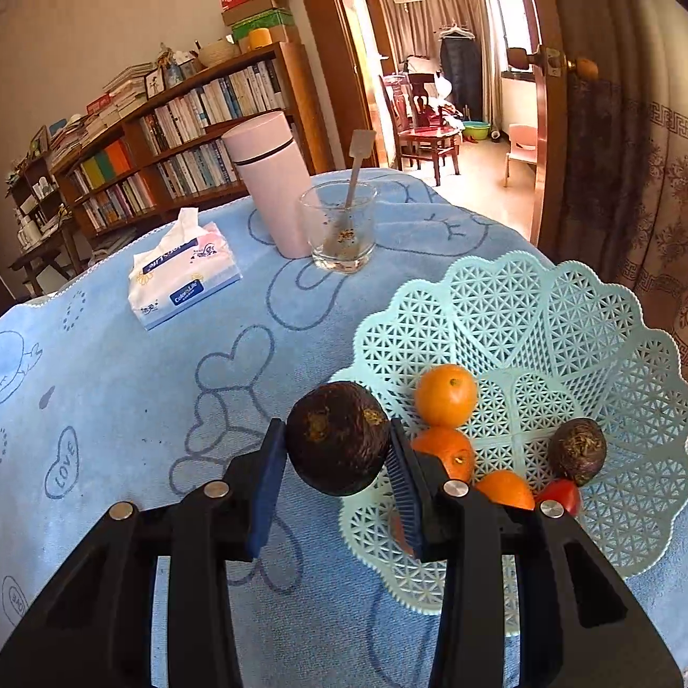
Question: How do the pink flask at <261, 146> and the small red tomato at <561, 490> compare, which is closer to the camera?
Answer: small red tomato

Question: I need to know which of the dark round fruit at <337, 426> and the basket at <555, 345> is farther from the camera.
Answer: basket

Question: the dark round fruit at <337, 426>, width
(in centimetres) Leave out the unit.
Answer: 3.7

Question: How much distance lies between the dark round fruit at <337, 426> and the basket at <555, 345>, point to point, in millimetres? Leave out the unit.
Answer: 173

